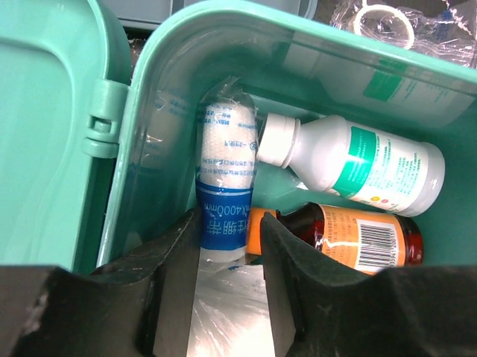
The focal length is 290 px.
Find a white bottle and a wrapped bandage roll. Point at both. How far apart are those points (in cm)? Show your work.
White bottle: pixel (358, 167), depth ≈ 15.0 cm
Wrapped bandage roll: pixel (227, 170), depth ≈ 15.3 cm
Gap across the image ≈ 6.8 cm
Depth gap = 15.3 - 15.0 = 0.3 cm
Total distance = √(gap across the image² + depth gap²) = √(6.8² + 0.3²) = 6.8 cm
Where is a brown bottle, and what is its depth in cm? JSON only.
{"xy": [350, 238], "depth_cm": 16.1}
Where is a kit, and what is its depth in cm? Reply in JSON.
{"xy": [141, 141], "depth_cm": 8.1}
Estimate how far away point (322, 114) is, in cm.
17.1
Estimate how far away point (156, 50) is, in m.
0.07
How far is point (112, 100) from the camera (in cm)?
6.9
